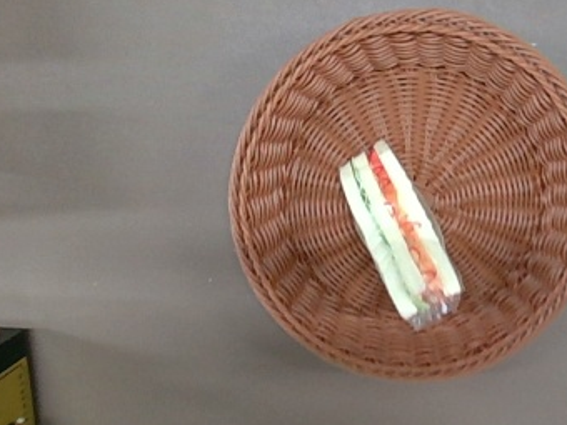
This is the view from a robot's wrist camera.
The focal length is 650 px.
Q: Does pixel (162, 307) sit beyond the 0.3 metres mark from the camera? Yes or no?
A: yes
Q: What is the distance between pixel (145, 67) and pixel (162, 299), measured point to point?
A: approx. 0.20 metres
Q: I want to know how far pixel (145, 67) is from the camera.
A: approx. 0.58 metres
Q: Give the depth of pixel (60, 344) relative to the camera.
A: approx. 0.63 metres
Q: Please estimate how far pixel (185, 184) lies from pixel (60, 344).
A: approx. 0.20 metres
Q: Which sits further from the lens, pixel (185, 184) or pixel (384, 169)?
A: pixel (185, 184)
